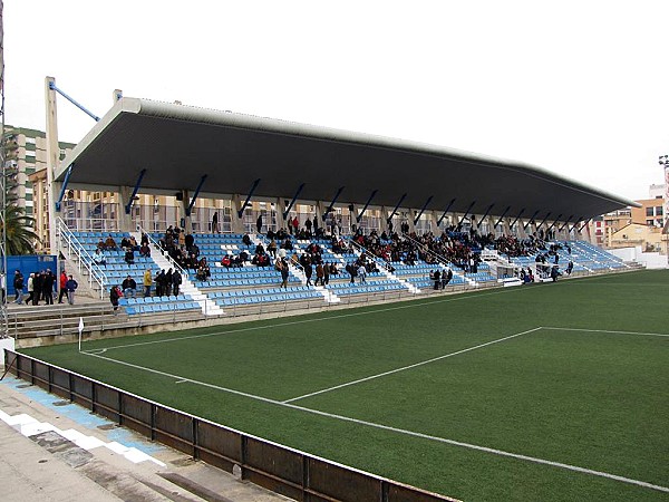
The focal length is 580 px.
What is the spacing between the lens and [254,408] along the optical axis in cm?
1083

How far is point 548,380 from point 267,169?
941 inches

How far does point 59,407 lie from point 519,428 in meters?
8.69

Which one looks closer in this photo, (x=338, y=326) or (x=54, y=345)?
(x=54, y=345)

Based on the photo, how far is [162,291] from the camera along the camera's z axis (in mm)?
24984

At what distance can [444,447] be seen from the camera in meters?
8.39

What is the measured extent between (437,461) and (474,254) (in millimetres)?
41088

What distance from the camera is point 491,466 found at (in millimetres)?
7566

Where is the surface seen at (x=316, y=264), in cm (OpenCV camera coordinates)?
(-105, 80, 3341)

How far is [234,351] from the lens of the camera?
57.1ft

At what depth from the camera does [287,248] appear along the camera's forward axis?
35156 mm

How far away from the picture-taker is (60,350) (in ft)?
59.1

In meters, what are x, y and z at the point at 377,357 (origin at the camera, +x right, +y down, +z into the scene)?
(1.17, 2.91, 15.96)

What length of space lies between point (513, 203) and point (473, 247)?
30.2ft

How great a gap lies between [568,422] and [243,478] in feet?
17.4

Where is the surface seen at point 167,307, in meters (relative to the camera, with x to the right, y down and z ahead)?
(-6.86, 2.32, 24.00)

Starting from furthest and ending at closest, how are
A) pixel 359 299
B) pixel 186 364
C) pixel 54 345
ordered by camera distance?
pixel 359 299, pixel 54 345, pixel 186 364

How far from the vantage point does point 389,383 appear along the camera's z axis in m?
12.8

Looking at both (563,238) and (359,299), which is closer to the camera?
(359,299)

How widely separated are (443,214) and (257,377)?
40.7 m

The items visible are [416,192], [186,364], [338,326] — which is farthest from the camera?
[416,192]

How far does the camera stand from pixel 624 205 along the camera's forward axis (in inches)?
2896

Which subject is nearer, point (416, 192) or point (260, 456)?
point (260, 456)
